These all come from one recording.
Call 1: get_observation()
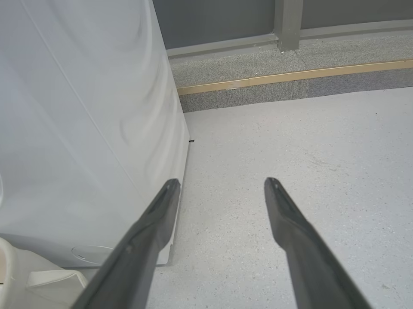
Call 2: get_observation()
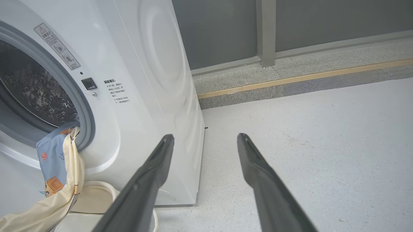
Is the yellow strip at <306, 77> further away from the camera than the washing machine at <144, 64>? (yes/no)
Yes.
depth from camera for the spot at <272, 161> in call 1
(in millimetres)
640
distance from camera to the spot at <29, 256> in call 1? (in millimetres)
351
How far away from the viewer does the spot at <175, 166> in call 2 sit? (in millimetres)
416
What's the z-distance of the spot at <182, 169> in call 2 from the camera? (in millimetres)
462
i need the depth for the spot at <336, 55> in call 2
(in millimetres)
1023
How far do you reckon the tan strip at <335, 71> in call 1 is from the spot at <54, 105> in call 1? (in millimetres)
914
